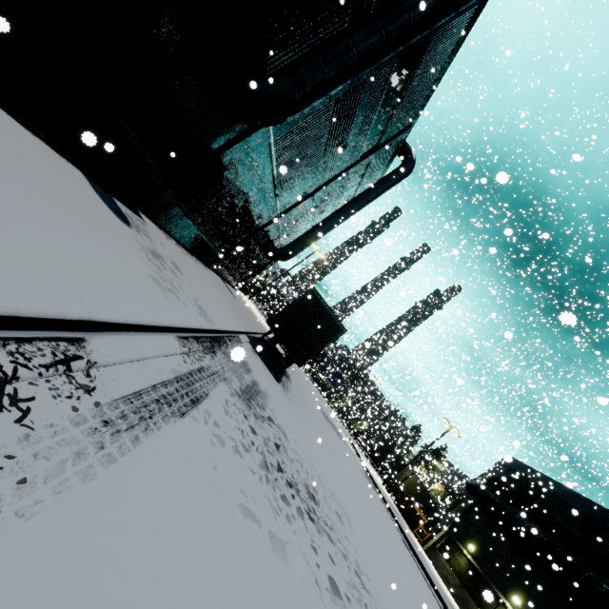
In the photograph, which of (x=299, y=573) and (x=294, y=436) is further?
(x=294, y=436)

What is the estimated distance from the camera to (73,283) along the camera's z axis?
3096 mm

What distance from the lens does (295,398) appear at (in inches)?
638

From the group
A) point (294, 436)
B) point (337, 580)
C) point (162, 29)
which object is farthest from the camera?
point (294, 436)

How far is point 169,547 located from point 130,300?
2930 mm

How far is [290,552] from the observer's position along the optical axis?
4160mm

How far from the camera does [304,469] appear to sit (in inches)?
307

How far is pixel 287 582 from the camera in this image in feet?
11.7

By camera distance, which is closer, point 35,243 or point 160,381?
point 35,243

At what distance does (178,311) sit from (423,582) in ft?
56.1

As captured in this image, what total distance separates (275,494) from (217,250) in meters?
13.6

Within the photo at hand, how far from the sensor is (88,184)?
241 inches

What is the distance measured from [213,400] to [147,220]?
6.93 meters

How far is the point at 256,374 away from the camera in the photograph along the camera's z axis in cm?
1056

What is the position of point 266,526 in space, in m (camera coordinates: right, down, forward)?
(-0.49, 2.91, 3.99)

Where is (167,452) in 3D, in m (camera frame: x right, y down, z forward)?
(-1.41, 1.53, 3.15)

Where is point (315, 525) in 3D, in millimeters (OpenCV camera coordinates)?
(207, 4192, 5770)

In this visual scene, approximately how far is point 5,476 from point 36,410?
0.52m

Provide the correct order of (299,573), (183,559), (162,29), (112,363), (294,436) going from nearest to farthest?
(183,559)
(112,363)
(299,573)
(162,29)
(294,436)

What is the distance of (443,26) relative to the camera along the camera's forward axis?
36.7 ft

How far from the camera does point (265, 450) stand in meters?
6.04

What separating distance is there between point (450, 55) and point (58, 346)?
18.5 m

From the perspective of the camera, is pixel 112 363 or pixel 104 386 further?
pixel 112 363
